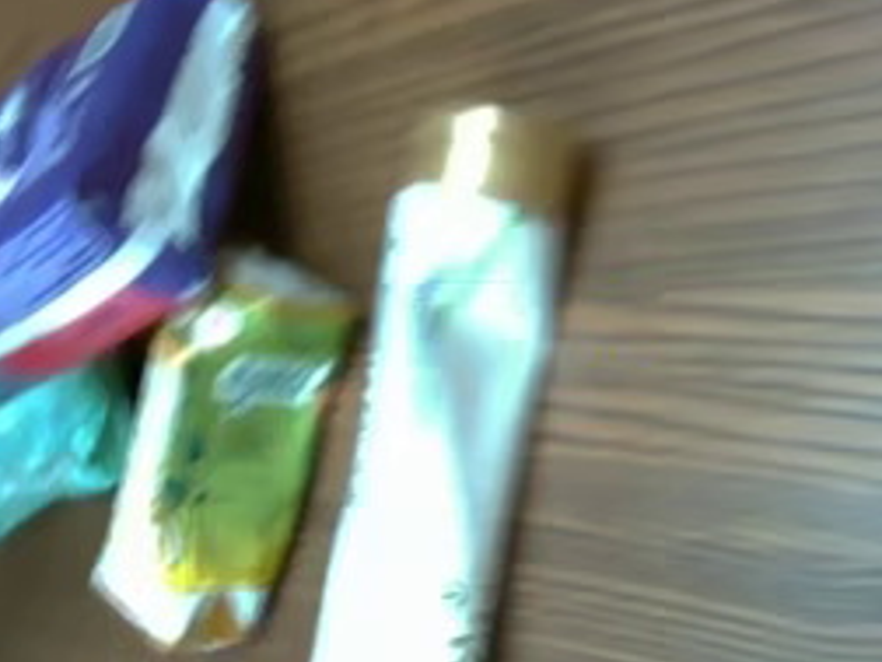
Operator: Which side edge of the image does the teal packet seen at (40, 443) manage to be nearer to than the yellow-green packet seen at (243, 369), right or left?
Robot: Left.
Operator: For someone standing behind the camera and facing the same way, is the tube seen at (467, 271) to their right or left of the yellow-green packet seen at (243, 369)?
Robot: Right.
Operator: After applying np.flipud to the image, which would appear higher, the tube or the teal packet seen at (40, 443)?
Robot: The teal packet.
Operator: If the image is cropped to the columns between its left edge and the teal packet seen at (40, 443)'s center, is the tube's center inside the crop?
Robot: No.
